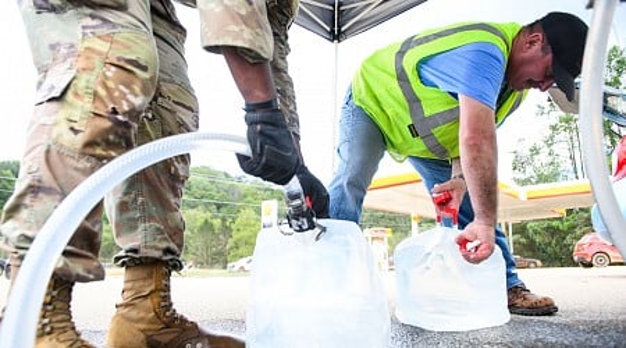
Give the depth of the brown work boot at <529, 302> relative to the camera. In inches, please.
87.5 inches

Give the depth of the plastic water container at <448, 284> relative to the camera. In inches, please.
81.0 inches

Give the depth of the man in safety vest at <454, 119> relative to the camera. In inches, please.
80.5 inches

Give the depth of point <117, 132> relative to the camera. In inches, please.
50.4 inches

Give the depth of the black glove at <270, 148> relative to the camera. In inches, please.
51.7 inches

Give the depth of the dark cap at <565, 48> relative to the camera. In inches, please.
73.9 inches

